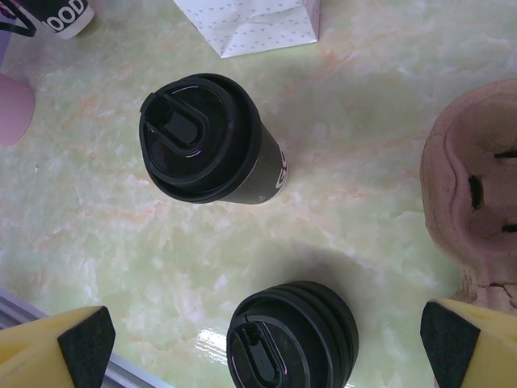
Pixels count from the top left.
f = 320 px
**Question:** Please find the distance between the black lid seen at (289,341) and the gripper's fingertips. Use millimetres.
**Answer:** 121 mm.

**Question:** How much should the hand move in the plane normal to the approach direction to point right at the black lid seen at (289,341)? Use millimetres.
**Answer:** Right by 16 mm, then down by 95 mm.

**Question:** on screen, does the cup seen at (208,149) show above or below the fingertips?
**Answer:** Above.

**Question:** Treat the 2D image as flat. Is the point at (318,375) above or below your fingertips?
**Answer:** Below.

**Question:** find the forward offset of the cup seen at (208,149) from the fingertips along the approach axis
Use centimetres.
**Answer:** 11.8 cm.

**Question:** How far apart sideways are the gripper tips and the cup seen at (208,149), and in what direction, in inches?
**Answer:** Left by 1.3 in.

